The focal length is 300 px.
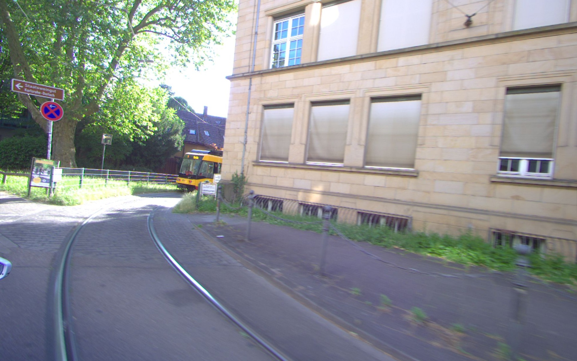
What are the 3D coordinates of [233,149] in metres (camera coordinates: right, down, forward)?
(-2.74, -1.81, 14.48)

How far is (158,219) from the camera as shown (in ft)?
28.1

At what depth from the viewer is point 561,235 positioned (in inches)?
306

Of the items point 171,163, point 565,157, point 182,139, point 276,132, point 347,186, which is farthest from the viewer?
point 171,163

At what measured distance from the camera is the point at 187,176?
21942 mm

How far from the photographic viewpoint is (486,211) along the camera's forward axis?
870cm

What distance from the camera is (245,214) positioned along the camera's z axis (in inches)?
418

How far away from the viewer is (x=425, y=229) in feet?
26.0

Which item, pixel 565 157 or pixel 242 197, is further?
pixel 242 197

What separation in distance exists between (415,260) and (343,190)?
210 inches

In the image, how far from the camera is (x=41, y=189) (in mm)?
10362

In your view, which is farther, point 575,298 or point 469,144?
point 469,144

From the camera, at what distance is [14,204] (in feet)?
27.7

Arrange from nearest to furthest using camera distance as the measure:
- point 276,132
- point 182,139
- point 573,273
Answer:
point 573,273 → point 276,132 → point 182,139

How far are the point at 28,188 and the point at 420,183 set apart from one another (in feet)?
42.6

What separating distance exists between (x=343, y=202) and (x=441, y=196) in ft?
10.8

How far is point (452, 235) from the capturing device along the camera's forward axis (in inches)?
338

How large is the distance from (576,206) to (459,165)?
113 inches

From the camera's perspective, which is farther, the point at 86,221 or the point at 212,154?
the point at 212,154

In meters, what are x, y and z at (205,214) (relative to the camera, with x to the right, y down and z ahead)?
(-2.94, 0.85, 10.33)

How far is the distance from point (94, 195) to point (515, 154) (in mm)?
14335

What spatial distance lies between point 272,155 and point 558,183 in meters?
9.81

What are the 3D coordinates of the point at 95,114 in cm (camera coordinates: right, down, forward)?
(-1402, -512, 2141)
